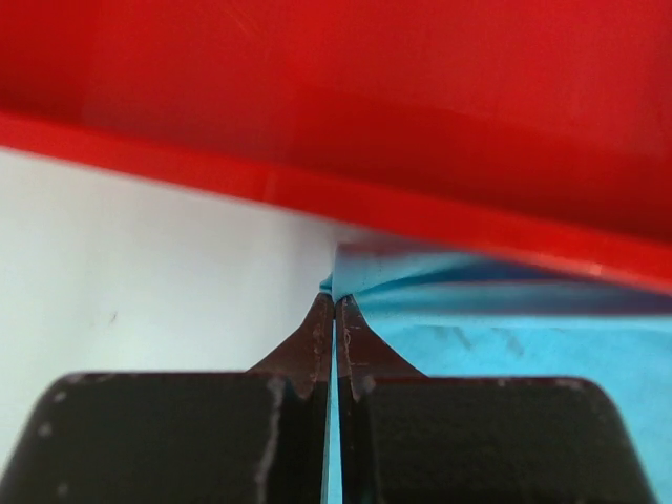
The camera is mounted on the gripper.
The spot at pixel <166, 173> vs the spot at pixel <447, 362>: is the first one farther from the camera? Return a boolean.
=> False
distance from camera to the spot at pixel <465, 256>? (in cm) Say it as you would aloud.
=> Nineteen centimetres.
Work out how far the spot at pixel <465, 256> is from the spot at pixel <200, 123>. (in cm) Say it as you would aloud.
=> Fifteen centimetres.
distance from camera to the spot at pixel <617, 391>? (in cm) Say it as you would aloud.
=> Nineteen centimetres.
